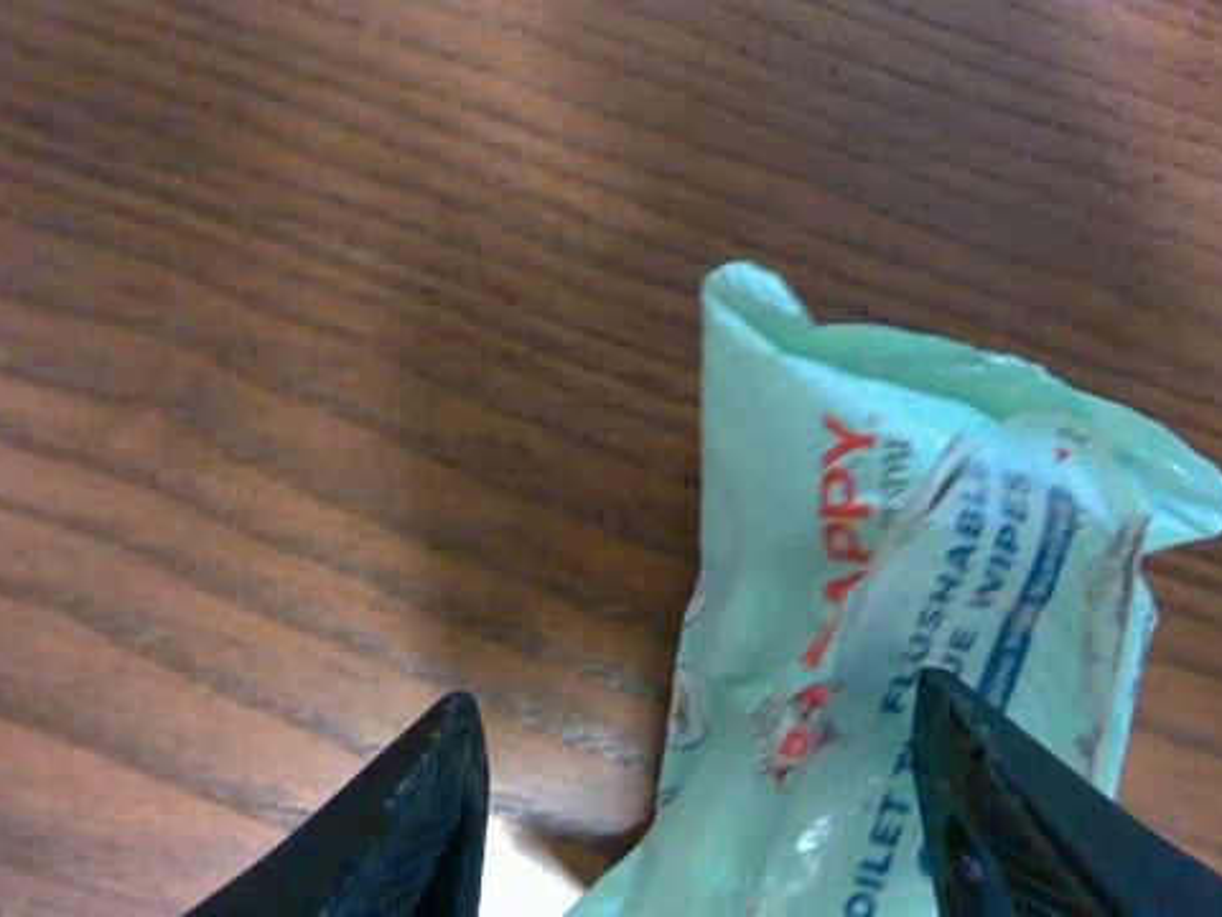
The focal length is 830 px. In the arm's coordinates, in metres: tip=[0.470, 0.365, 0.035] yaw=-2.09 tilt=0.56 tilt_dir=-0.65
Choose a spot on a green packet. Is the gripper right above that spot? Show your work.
Green packet: pixel (943, 497)
Where the gripper would land: (659, 704)
Error right in the image ~ 0.030 m
Error up in the image ~ 0.030 m
Image right, in the arm's axes = (cos(yaw), sin(yaw)) = (cos(-2.09), sin(-2.09)) = (-0.496, -0.868)
Image up, in the arm's axes = (-sin(yaw), cos(yaw)) = (0.868, -0.496)
Move = error right * image right + error up * image up = 0.030 * (-0.496, -0.868) + 0.030 * (0.868, -0.496) = (0.011, -0.041) m
New position = tip + move = (0.470, 0.365) + (0.011, -0.041) = (0.481, 0.324) m
Distance to move = sqrt(0.011**2 + (-0.041)**2) = 0.042 m
Lined up (within 0.02 m)? 0.042 >= 0.02, so no
